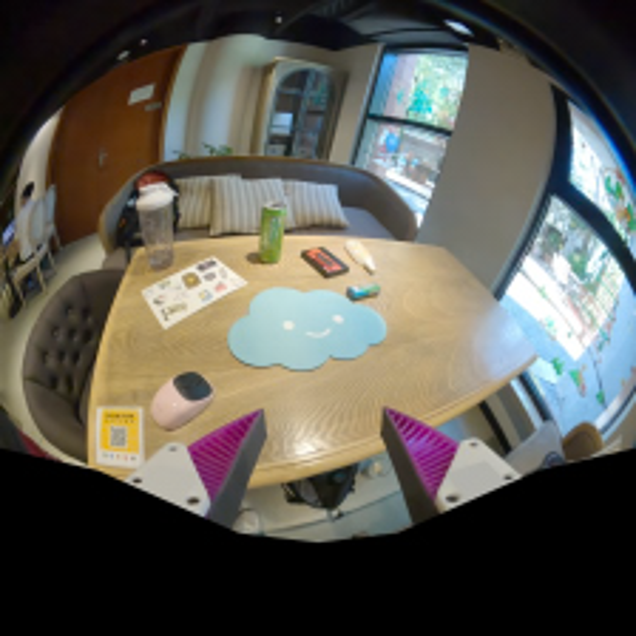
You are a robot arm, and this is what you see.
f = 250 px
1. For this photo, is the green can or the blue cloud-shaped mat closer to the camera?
Should be the blue cloud-shaped mat.
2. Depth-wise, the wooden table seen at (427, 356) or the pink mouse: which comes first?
The pink mouse, I think.
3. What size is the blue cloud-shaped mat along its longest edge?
Roughly 11.6 inches.
